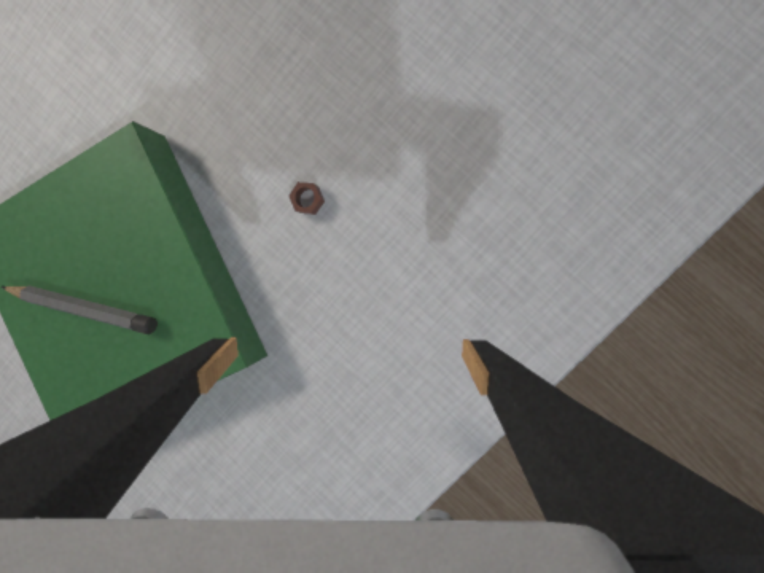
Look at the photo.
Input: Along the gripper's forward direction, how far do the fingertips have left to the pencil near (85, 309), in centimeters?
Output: 6.0 cm
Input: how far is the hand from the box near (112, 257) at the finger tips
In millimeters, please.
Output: 154 mm
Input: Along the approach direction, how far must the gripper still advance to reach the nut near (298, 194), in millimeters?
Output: 86 mm
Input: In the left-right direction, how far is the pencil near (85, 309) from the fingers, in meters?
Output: 0.144 m left
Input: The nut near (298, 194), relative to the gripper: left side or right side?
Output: left
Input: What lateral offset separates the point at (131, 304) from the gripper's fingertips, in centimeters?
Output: 12.4 cm left
